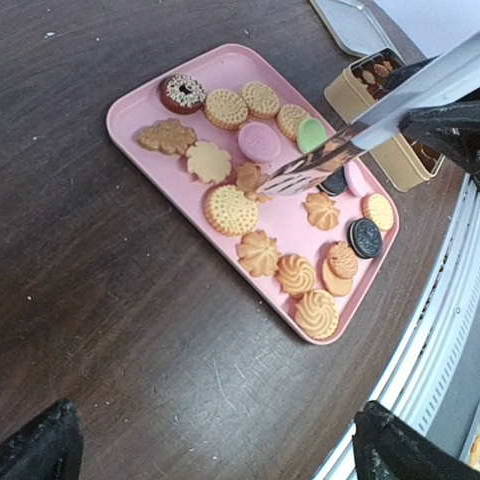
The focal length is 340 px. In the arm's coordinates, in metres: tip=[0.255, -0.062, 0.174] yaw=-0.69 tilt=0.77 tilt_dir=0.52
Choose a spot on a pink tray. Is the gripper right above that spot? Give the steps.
Pink tray: pixel (231, 65)
Spot straight below the gripper: (148, 375)
Error right in the picture ≈ 0.070 m
Error up in the picture ≈ 0.334 m
Picture right, in the arm's axes = (cos(yaw), sin(yaw)) = (cos(-0.69), sin(-0.69)) = (0.771, -0.637)
Picture up, in the arm's axes = (-sin(yaw), cos(yaw)) = (0.637, 0.771)
Move = error right × picture right + error up × picture up = 0.070 × (0.771, -0.637) + 0.334 × (0.637, 0.771) = (0.267, 0.213) m
Target = tip + move = (0.255, -0.062) + (0.267, 0.213) = (0.522, 0.151) m
Distance to move = √(0.267² + 0.213²) = 0.342 m
Lined up (within 0.02 m)? 0.342 ≥ 0.02, so no
